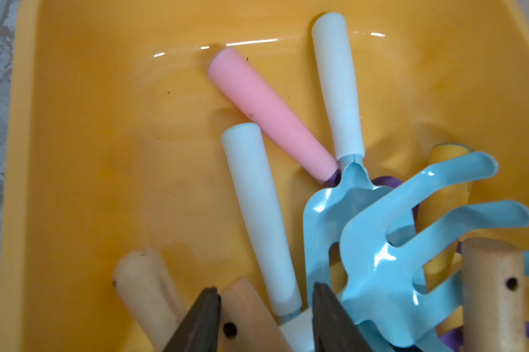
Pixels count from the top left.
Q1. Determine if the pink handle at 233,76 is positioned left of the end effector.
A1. Yes

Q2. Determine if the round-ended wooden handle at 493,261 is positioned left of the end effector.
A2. No

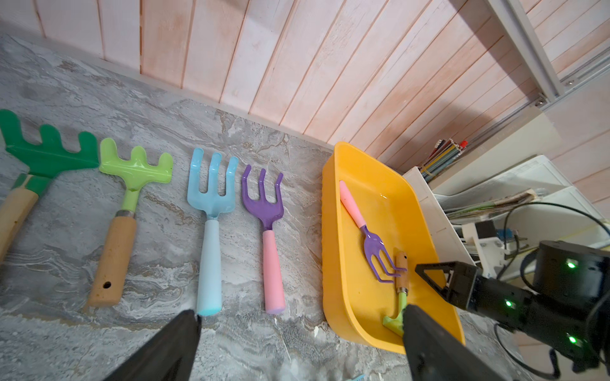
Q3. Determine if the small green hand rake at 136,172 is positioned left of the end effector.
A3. Yes

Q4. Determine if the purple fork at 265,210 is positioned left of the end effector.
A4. Yes

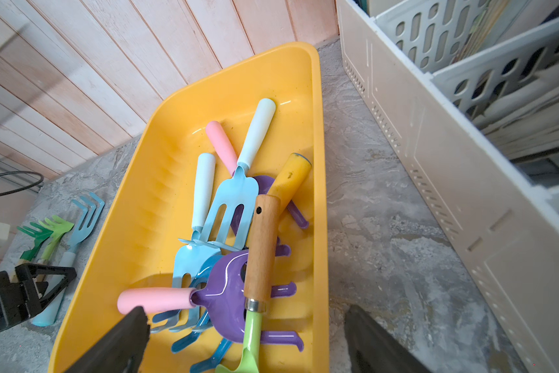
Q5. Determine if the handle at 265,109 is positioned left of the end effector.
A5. No

